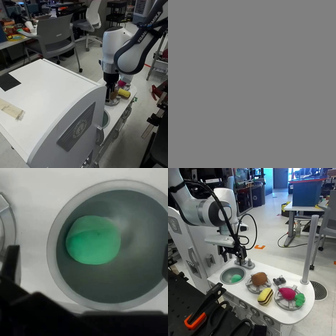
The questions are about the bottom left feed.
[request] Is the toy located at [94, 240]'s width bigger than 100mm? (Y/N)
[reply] N
